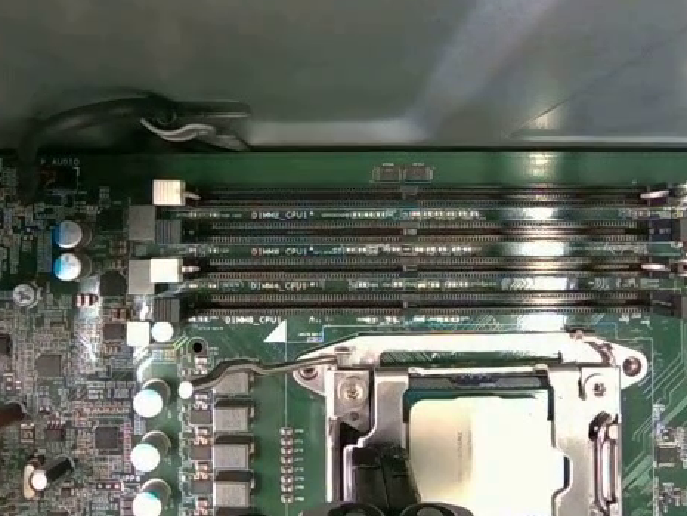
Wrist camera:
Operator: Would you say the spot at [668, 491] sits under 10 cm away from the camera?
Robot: No
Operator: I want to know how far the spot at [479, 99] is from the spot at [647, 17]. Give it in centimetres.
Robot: ~4.8 cm
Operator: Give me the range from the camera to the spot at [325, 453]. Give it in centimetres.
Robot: ~17.0 cm
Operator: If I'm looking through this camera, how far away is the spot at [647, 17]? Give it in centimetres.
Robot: ~7.9 cm
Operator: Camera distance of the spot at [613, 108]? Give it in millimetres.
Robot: ~131 mm
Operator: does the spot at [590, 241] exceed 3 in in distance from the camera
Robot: Yes
